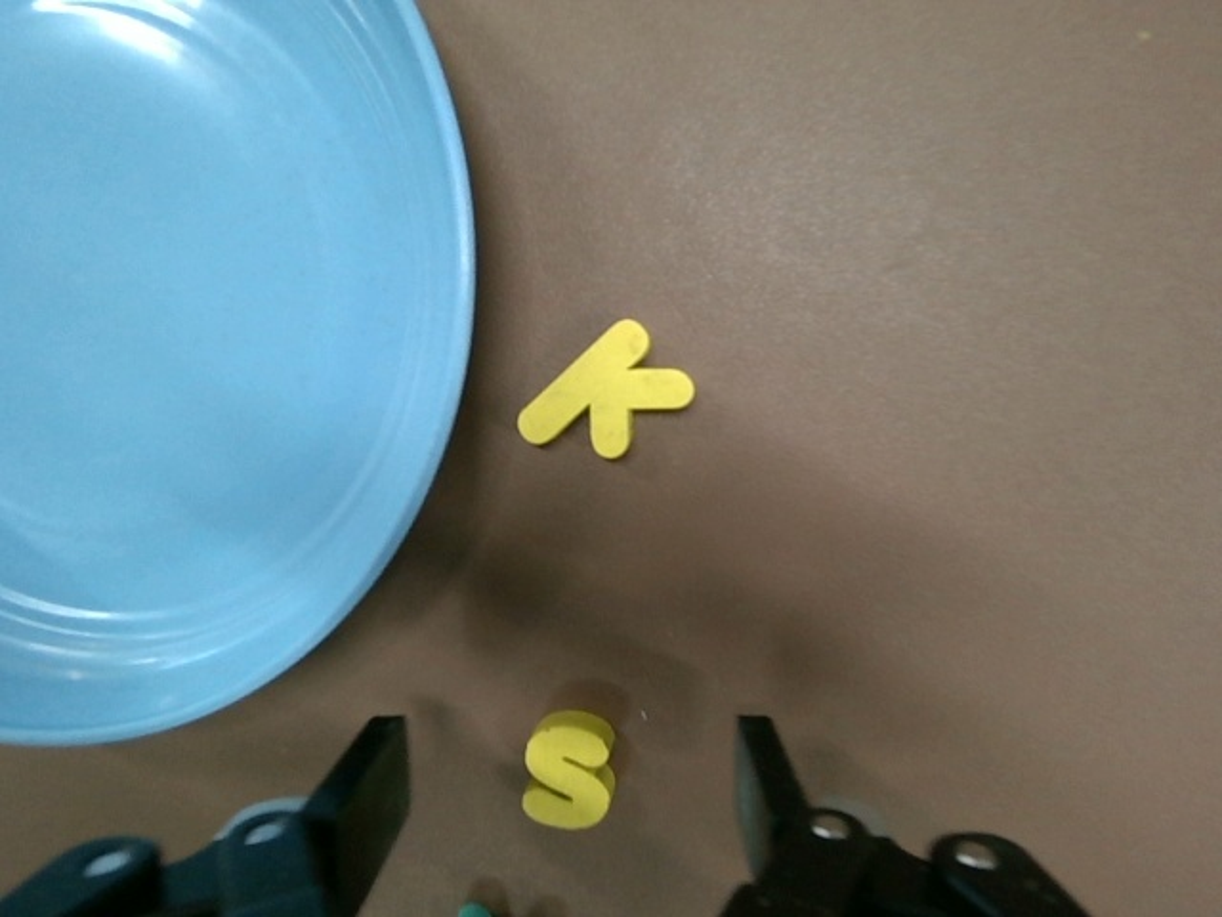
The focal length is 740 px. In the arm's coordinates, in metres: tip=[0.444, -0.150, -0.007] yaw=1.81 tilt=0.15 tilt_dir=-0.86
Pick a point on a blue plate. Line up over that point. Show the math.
Blue plate: at (235, 199)
Going straight down, the gripper lands at: (570, 746)
Error right in the image ≈ -0.071 m
Error up in the image ≈ 0.121 m
Image right, in the arm's axes = (cos(yaw), sin(yaw)) = (cos(1.81), sin(1.81)) = (-0.237, 0.972)
Image up, in the arm's axes = (-sin(yaw), cos(yaw)) = (-0.972, -0.237)
Move = error right × image right + error up × image up = -0.071 × (-0.237, 0.972) + 0.121 × (-0.972, -0.237) = (-0.101, -0.098) m
Target = tip + move = (0.444, -0.150) + (-0.101, -0.098) = (0.343, -0.248) m
Length of the move = √((-0.101)² + (-0.098)²) = 0.141 m
Lined up already (within 0.02 m)? 0.141 ≥ 0.02, so no
